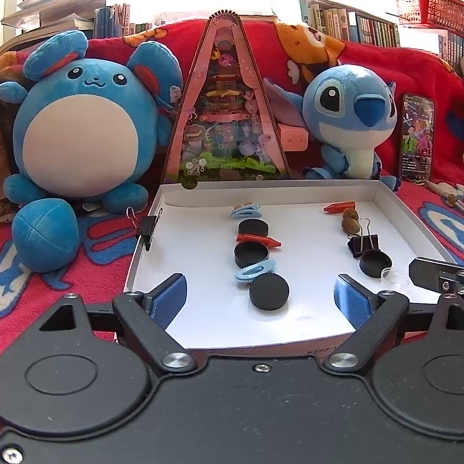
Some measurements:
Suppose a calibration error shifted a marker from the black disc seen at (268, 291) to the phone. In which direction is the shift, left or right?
Right
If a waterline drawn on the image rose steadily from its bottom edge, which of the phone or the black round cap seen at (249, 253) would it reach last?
The phone
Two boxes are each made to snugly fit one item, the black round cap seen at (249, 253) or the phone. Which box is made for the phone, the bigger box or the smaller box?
The bigger box
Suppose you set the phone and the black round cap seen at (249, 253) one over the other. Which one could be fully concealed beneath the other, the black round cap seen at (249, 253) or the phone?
The black round cap
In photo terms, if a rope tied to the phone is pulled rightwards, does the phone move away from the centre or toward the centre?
Away from the centre
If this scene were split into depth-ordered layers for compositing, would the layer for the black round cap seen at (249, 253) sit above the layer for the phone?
Yes
